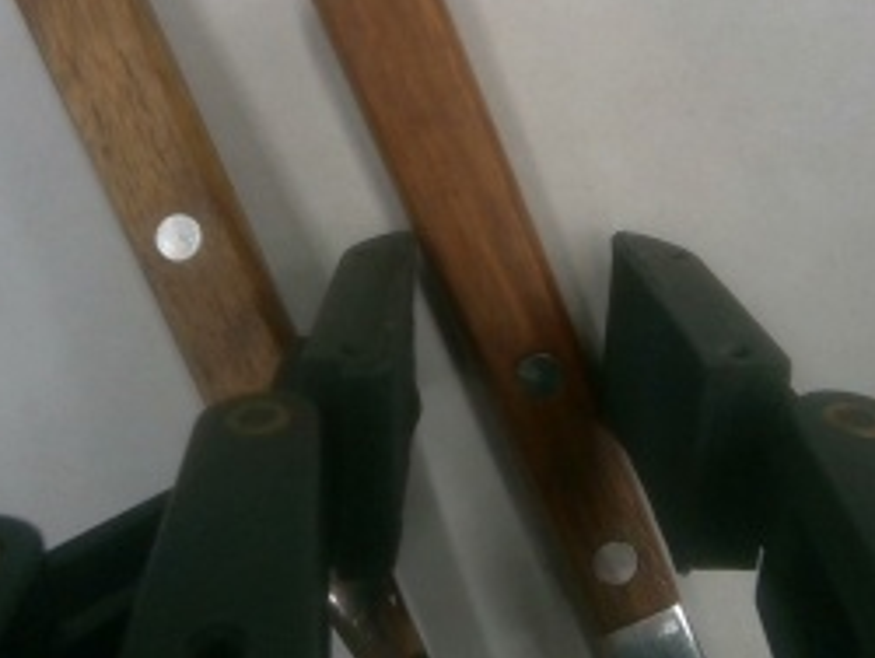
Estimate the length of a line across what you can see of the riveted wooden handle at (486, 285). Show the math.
True size ≈ 1.1 cm
Edges: (453, 299), (543, 261)
Size in pixels = √((543 − 453)² + (299 − 261)²) = 98 px
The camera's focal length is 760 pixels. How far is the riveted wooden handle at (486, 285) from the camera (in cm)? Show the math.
Depth = focal length × true size / size in pixels = 760 × 1.1 / 98 = 8.5 cm
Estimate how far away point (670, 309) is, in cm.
7.6
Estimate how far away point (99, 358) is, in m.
0.111
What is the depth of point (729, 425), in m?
0.068
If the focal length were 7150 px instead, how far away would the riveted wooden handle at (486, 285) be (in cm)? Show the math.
Depth = focal length × true size / size in pixels = 7150 × 1.1 / 98 = 80.3 cm
